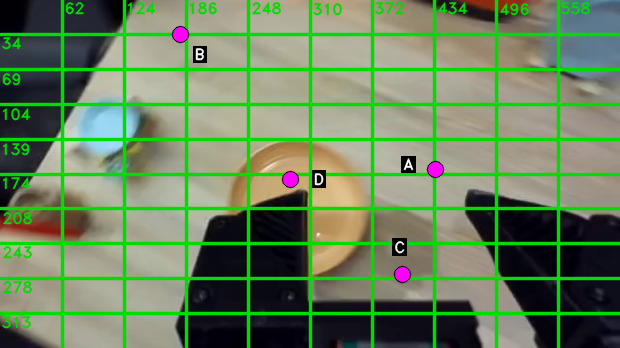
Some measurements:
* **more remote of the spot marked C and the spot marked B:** The spot marked B.
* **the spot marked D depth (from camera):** 49 cm.
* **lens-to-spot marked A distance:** 48 cm.
